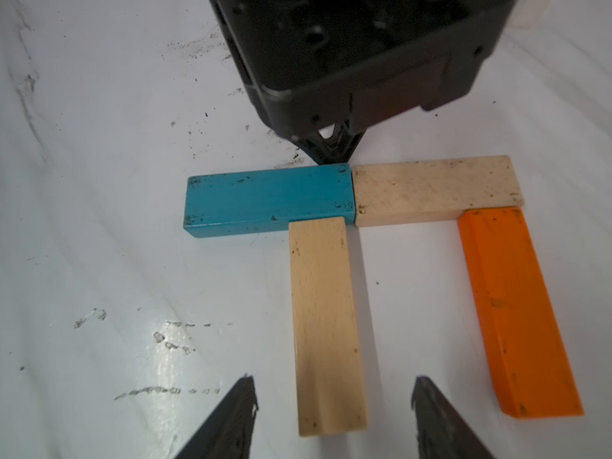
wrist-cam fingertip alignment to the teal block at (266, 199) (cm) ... left 3.6, then up 3.7
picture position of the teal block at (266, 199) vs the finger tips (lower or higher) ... higher
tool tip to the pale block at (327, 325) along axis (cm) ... 3.5
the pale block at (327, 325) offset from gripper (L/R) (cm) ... left 0.3
